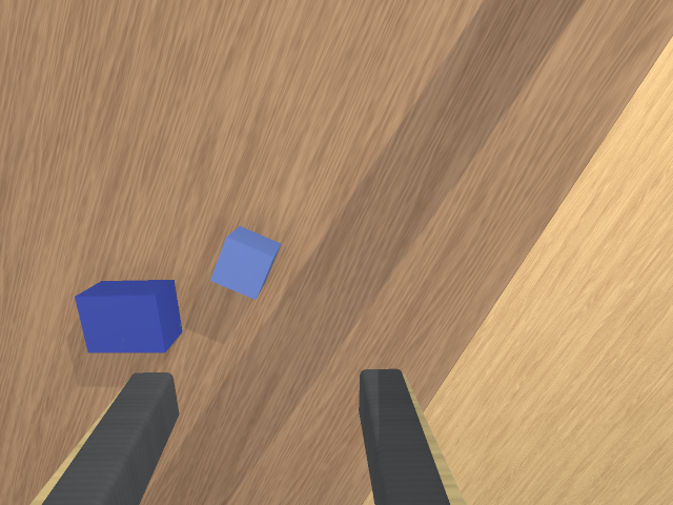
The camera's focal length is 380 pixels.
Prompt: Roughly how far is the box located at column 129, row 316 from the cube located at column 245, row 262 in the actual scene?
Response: 14.1 cm

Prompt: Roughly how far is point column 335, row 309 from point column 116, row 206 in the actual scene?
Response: 26.7 cm

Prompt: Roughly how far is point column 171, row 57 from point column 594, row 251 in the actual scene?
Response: 139.4 cm

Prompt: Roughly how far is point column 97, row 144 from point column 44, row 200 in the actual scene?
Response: 9.2 cm

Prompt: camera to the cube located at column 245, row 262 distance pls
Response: 36.3 cm

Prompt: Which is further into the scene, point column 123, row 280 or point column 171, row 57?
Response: Point column 123, row 280

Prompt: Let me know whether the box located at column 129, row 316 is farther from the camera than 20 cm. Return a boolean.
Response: True

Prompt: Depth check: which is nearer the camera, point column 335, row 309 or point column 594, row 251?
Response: Point column 335, row 309

